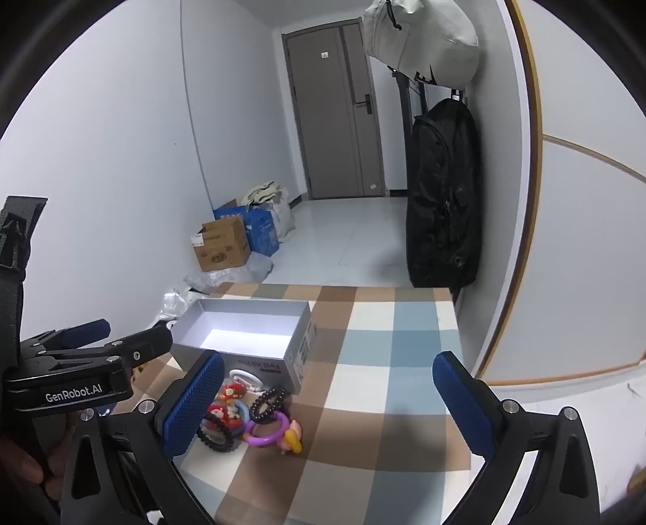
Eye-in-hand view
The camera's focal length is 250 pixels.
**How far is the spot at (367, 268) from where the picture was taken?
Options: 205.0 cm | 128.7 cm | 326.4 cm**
128.7 cm

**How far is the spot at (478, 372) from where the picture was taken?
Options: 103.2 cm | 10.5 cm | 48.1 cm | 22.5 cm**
48.1 cm

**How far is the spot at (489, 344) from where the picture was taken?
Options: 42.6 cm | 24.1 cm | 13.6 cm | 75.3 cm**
42.6 cm

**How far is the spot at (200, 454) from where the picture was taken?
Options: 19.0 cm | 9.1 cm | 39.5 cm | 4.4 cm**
19.0 cm

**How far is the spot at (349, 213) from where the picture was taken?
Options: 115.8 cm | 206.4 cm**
206.4 cm

